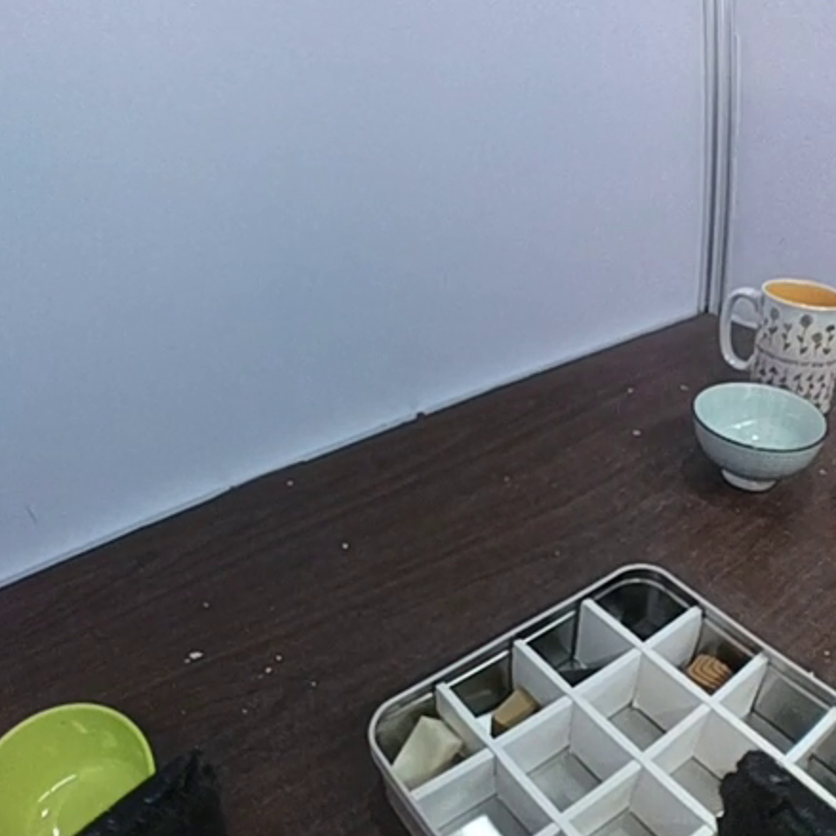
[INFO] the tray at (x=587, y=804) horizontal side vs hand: right
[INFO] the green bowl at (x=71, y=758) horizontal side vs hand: left
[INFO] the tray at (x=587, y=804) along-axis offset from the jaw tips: 9 cm
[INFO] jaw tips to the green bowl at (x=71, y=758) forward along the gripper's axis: 12 cm
